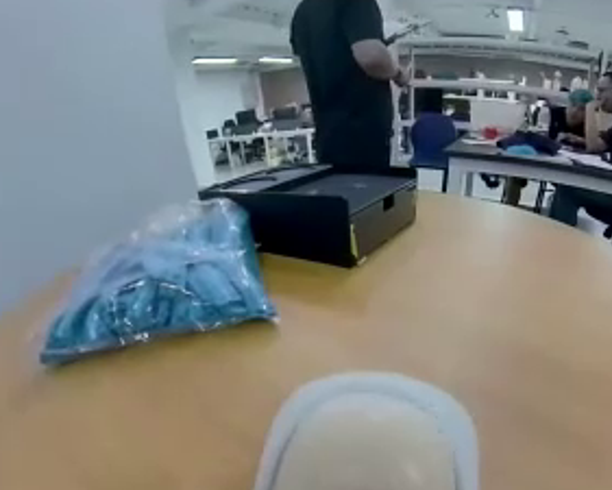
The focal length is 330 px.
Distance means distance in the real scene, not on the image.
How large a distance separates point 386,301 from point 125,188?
2070mm

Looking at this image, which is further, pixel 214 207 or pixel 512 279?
pixel 214 207

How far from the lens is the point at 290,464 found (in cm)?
8.2

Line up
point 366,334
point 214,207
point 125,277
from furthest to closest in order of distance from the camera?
point 214,207, point 125,277, point 366,334

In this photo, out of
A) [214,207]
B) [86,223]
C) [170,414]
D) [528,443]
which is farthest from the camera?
[86,223]

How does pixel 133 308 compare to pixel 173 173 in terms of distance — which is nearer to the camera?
pixel 133 308

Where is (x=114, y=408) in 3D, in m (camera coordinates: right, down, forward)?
(-0.146, 0.109, 0.211)

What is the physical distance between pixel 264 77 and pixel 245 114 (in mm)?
827

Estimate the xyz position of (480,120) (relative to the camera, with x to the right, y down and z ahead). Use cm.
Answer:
(99.0, -79.3, 183.7)

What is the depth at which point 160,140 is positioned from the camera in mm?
2261

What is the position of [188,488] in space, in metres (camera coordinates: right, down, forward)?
(-0.070, 0.125, 0.143)

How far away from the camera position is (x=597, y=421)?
13.0cm

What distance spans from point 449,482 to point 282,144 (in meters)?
6.29

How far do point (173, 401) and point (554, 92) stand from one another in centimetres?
388.2

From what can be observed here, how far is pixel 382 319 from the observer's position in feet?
0.86

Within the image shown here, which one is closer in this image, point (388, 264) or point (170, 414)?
point (170, 414)

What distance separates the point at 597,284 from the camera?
27.6 centimetres

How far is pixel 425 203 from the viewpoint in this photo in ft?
1.86

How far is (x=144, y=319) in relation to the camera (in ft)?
0.92

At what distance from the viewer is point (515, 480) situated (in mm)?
113

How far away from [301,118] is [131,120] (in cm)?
413.6

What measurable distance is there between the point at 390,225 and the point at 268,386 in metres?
0.27

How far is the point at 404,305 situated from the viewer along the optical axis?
27.7 cm
